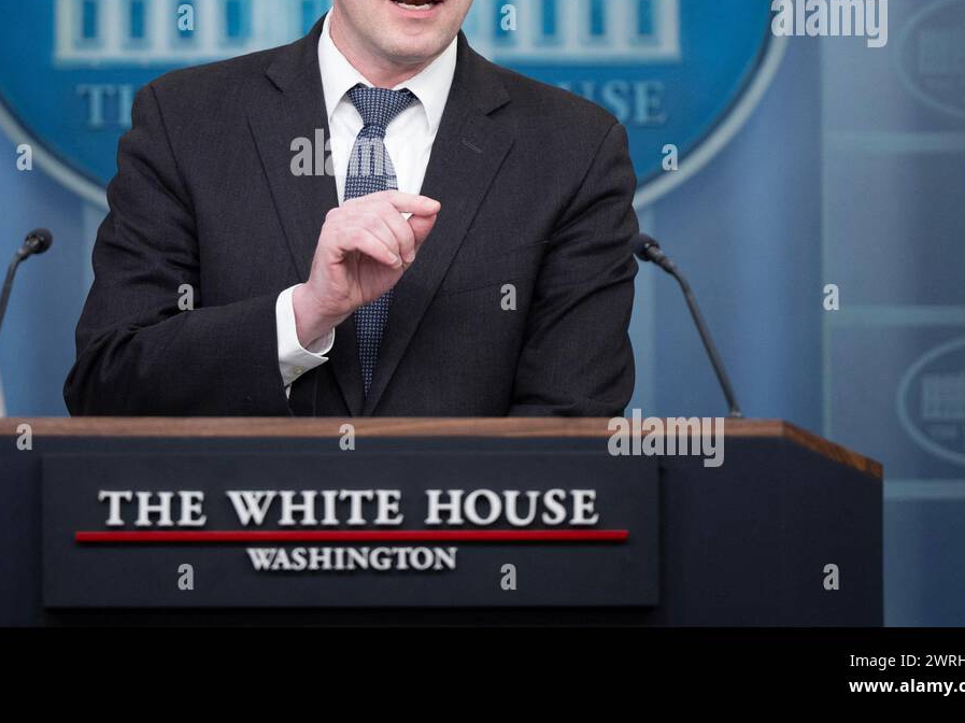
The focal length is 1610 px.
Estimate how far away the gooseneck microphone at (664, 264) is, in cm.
269.9
